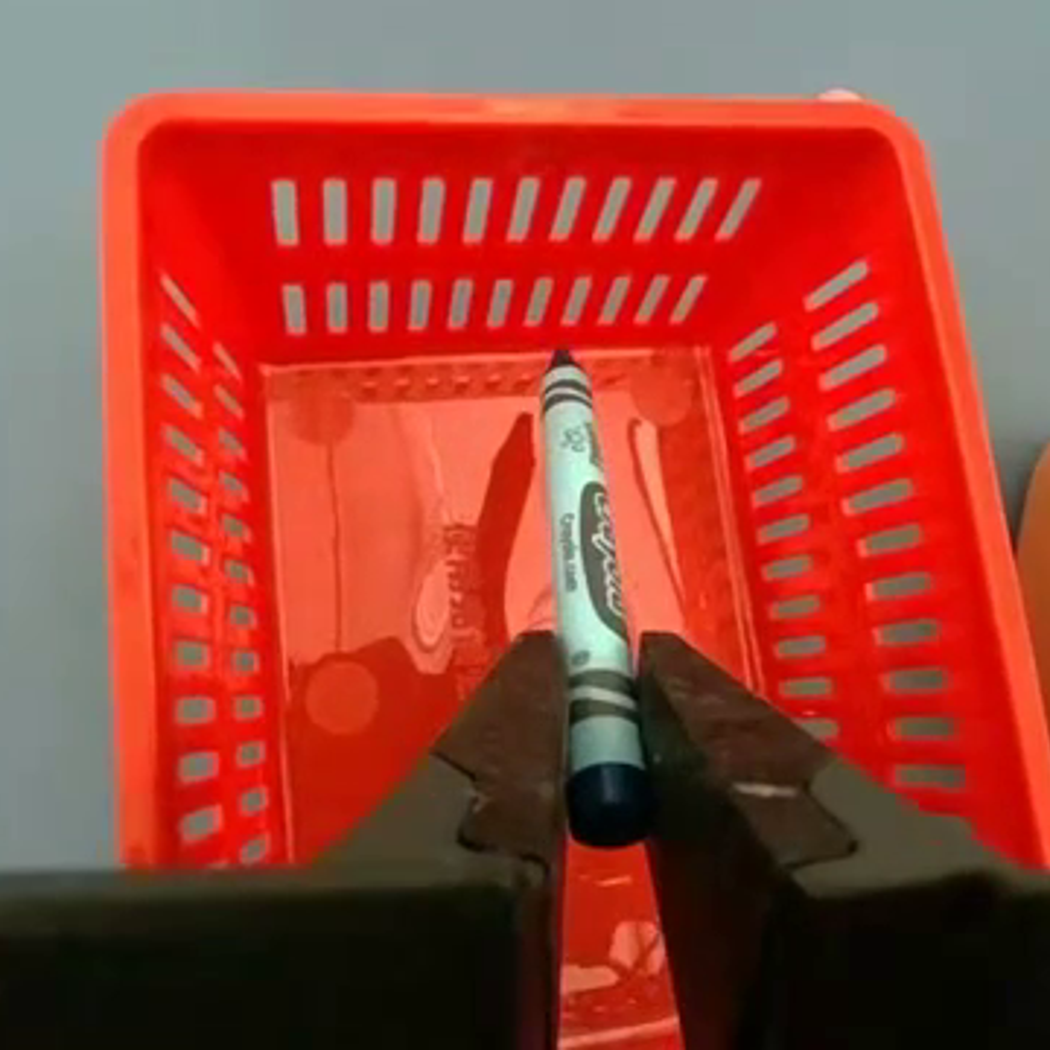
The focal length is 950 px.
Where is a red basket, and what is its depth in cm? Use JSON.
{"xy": [363, 246], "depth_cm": 14.5}
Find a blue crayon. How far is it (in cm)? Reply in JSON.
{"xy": [611, 786], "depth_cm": 8.7}
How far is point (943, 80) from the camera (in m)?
0.212
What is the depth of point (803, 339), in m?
0.158
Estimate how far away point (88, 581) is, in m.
0.161
